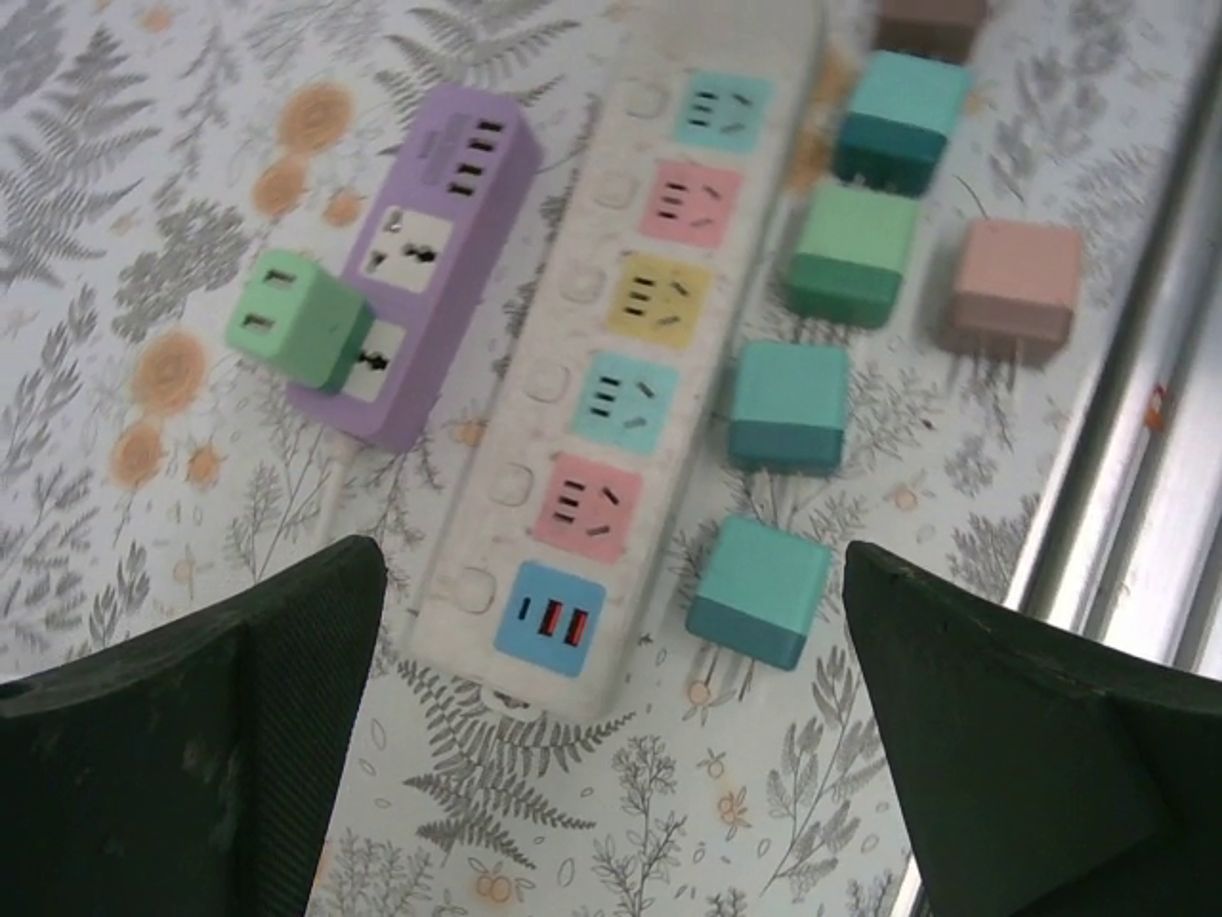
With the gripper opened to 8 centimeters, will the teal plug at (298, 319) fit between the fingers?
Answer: yes
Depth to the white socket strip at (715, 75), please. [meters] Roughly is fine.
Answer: The white socket strip at (715, 75) sits about 0.30 meters away.
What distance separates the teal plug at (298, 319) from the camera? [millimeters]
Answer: Depth: 266 millimeters.
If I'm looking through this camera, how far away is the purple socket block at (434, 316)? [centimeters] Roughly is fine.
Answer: The camera is 31 centimeters from the purple socket block at (434, 316).
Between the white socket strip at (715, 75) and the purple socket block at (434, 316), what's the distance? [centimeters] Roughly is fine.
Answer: About 15 centimeters apart.
